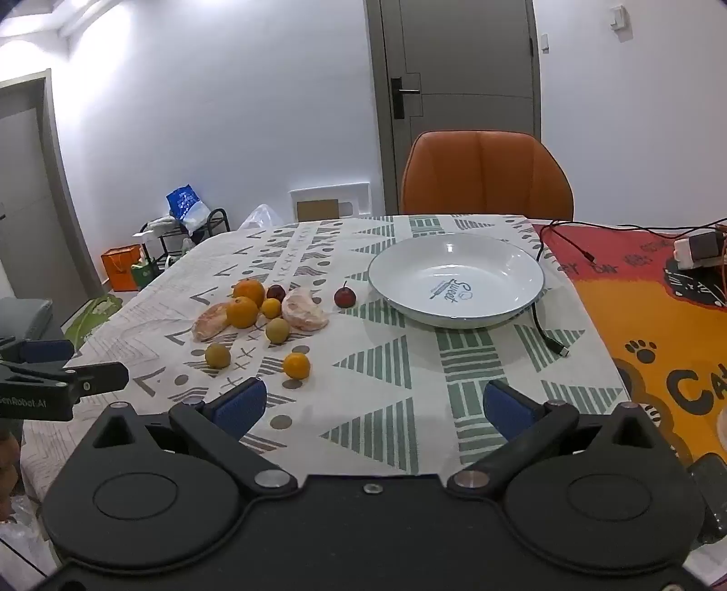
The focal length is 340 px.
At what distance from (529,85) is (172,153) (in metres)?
2.17

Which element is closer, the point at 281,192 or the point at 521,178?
the point at 521,178

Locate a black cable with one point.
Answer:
(549, 342)

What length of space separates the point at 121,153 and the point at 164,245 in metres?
0.79

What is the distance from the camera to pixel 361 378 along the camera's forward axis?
0.30 m

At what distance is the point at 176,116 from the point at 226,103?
1.262 feet

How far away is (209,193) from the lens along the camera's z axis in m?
1.90

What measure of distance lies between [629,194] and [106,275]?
3.40m

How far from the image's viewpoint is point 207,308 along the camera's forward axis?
1.402ft

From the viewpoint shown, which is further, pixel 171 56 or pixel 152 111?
pixel 152 111

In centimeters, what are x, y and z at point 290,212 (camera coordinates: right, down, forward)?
(-49.0, -51.2, 191.7)

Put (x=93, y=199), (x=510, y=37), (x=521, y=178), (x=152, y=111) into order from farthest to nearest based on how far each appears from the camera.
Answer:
(x=93, y=199), (x=152, y=111), (x=510, y=37), (x=521, y=178)

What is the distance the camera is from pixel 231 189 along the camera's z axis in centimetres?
187.8

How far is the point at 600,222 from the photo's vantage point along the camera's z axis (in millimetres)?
1075

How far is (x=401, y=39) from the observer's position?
1.36m

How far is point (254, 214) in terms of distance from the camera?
1.76 metres

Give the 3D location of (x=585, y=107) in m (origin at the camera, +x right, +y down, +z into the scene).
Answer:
(0.853, -0.776, 1.006)

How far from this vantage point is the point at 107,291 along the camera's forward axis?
221.3cm

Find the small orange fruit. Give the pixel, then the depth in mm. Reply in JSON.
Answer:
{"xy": [296, 365], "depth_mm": 300}
